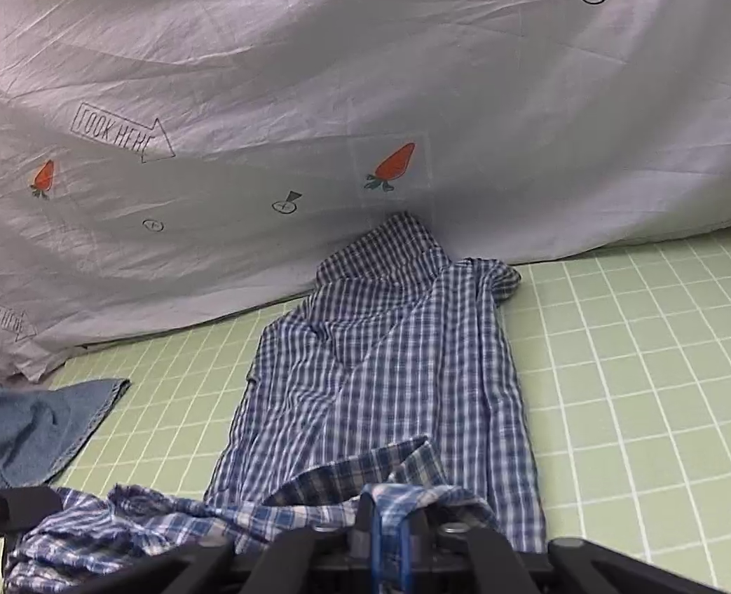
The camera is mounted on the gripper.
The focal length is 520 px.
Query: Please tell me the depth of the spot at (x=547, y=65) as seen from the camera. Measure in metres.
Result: 0.441 metres
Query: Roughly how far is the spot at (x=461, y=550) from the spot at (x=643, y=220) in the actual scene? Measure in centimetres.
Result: 52.1 centimetres
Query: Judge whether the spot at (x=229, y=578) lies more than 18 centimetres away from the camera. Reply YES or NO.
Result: NO
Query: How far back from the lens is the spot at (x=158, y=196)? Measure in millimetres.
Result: 605 millimetres
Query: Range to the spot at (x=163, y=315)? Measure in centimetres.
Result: 72.5 centimetres
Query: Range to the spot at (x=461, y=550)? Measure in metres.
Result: 0.089 metres
